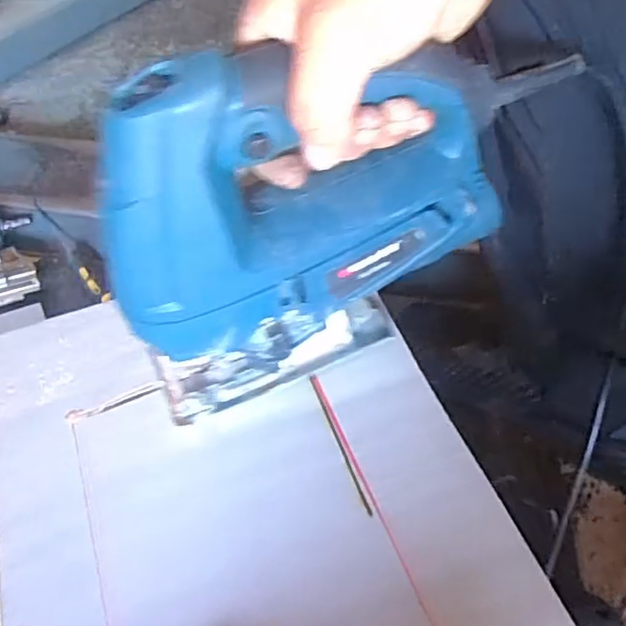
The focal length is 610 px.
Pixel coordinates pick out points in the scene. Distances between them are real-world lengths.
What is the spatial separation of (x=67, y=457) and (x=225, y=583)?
118 mm

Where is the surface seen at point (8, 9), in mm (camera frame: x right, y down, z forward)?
(-458, -457, 862)

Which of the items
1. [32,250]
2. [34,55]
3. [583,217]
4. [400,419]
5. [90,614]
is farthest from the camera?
[34,55]

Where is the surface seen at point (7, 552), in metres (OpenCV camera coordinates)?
(-0.163, 0.128, 0.321)

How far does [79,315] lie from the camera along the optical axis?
40.6cm

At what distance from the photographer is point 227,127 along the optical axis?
24.0cm

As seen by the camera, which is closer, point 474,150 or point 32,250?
point 474,150

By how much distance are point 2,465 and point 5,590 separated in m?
0.071

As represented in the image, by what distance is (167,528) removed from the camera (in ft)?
1.083

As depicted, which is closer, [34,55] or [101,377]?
[101,377]

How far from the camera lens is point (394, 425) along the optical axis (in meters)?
0.367

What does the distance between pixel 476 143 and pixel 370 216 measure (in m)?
0.067

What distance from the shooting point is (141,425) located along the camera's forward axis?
14.24 inches

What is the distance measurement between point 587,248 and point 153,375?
12.22 inches

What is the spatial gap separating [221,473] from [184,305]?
111mm

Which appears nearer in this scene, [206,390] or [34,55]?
[206,390]

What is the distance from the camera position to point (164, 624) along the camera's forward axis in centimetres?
30.2

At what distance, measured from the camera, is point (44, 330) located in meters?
0.400

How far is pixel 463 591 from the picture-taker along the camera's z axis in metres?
0.314

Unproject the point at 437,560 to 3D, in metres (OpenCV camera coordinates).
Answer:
(0.061, 0.124, 0.320)

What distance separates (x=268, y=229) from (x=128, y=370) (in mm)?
151

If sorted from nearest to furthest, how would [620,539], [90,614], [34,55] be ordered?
[90,614], [620,539], [34,55]

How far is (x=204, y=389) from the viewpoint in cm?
37.4
